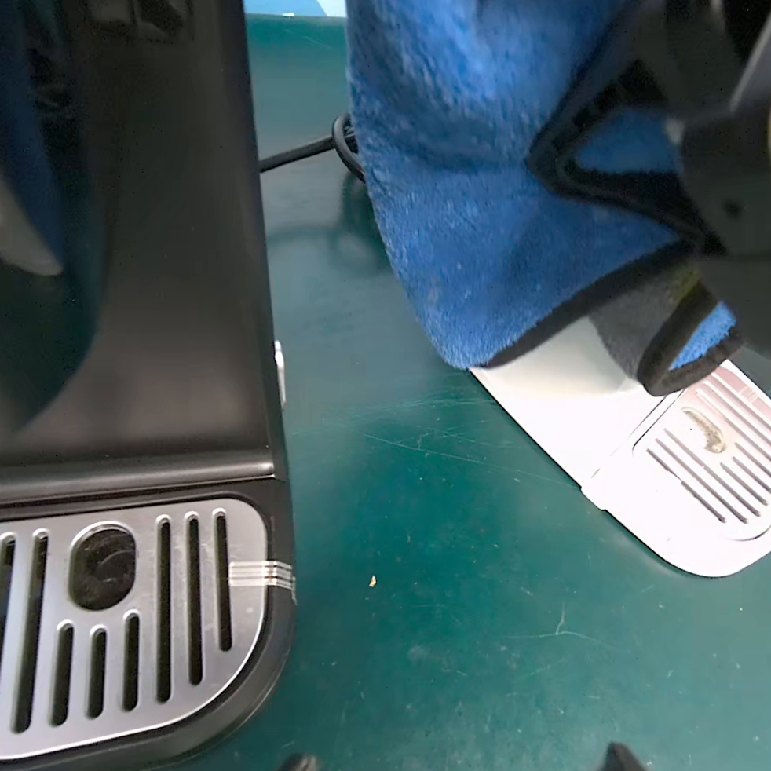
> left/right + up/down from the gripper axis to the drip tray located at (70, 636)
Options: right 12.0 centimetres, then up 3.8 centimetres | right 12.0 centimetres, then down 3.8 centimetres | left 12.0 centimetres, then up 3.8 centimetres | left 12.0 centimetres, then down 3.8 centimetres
left 12.0 centimetres, then down 3.8 centimetres
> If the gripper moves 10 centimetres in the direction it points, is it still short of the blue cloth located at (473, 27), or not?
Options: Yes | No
No
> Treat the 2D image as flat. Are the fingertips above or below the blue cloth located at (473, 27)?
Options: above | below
below
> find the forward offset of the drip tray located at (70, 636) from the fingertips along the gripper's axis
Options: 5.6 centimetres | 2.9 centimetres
5.6 centimetres
